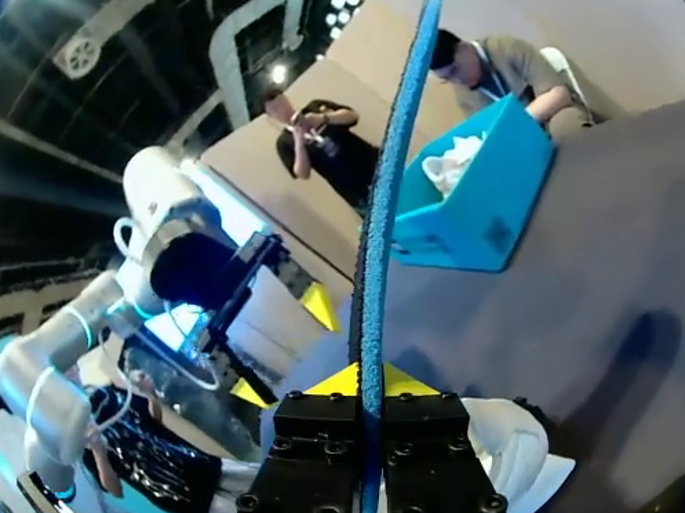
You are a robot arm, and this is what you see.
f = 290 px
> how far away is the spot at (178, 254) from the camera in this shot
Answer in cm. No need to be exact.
20 cm from the camera.
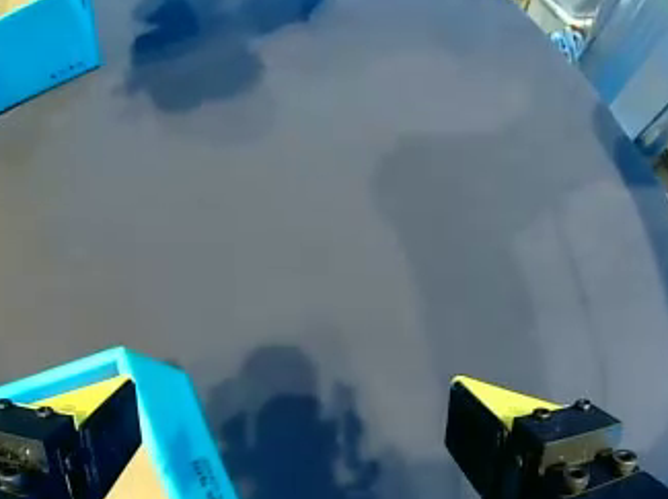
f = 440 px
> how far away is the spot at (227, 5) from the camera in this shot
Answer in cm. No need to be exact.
53 cm from the camera.
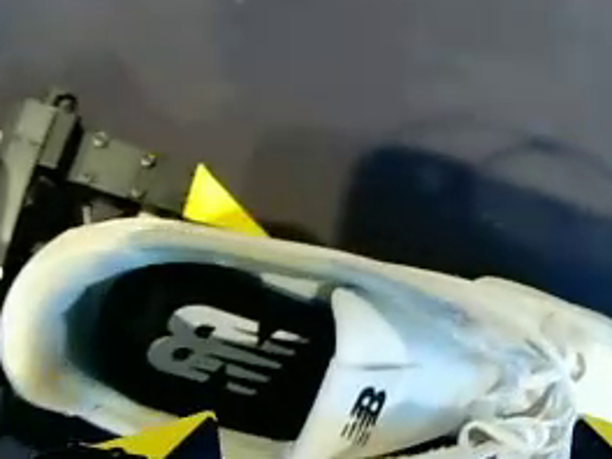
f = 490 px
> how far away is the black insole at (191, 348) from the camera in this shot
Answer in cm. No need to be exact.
18 cm from the camera.
